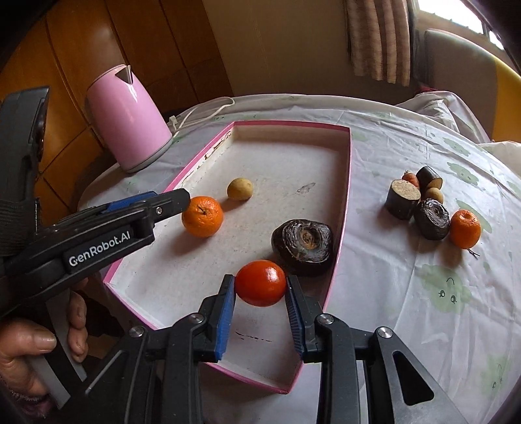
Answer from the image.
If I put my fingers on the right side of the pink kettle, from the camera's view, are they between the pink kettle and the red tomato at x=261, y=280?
yes
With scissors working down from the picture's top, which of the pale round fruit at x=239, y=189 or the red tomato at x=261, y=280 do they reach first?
the pale round fruit
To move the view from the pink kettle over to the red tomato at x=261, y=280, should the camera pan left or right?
right
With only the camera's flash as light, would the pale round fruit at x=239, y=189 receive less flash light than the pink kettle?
no
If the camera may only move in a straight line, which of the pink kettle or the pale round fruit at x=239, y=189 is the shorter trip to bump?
the pale round fruit
